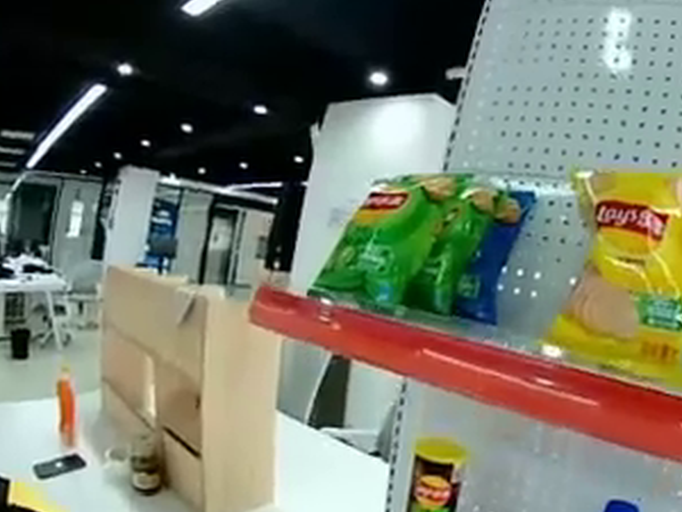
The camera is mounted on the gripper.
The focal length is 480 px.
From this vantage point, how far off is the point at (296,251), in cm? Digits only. 384.0
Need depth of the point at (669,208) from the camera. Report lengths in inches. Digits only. 12.4
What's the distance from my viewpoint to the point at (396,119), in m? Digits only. 3.321
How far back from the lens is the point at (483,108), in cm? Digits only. 68.8
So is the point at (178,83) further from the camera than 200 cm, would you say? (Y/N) Y
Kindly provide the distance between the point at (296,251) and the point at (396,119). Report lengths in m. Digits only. 1.266
